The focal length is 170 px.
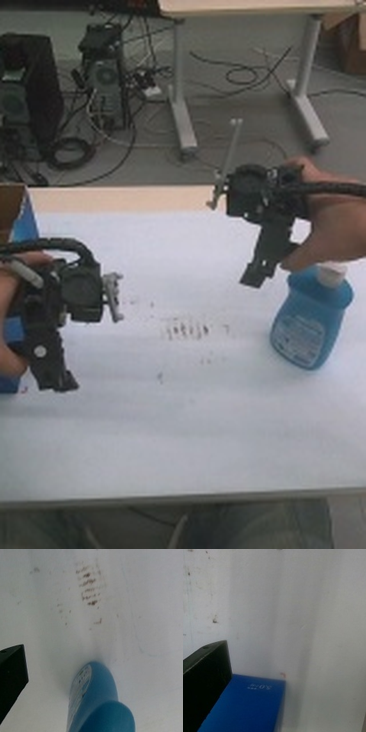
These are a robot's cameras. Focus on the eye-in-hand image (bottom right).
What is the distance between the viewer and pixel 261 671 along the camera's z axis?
0.909 ft

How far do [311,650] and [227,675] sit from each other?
17.7 cm

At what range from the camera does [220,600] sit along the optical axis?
26.0 cm

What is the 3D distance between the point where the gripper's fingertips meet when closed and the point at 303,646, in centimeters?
14.4

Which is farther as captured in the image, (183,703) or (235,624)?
(235,624)

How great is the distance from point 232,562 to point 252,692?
185mm

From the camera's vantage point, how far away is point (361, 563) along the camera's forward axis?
0.690ft

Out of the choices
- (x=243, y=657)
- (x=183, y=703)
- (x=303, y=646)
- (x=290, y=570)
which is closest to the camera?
(x=183, y=703)

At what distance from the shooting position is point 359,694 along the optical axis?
0.257 m

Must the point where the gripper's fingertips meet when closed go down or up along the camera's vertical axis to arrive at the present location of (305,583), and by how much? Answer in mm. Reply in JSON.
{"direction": "up", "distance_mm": 88}

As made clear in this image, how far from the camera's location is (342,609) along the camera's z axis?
0.230 metres

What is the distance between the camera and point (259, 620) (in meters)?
0.256

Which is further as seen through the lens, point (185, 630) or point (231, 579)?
point (185, 630)

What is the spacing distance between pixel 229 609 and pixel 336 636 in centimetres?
16.7

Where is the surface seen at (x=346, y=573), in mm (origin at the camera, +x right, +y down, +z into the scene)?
(99, -92, 217)

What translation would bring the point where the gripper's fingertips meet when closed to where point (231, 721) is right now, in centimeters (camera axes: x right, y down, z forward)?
(-7.0, 8.0, 7.3)

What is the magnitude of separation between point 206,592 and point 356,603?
0.221 meters

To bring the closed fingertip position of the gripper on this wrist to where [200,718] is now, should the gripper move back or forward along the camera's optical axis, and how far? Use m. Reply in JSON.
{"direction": "back", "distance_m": 0.036}

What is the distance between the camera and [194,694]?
0.235 feet

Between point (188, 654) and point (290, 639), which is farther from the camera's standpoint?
point (188, 654)

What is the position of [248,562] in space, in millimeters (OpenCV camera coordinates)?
(-36, -110, 238)

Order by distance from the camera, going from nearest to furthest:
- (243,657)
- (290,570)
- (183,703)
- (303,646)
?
(183,703)
(290,570)
(303,646)
(243,657)

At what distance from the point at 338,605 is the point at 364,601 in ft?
0.121

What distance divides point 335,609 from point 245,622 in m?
0.135

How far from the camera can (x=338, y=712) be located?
0.892 feet

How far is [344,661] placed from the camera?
0.814 feet

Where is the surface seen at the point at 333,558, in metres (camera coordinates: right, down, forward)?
(0.080, -0.112, 0.216)
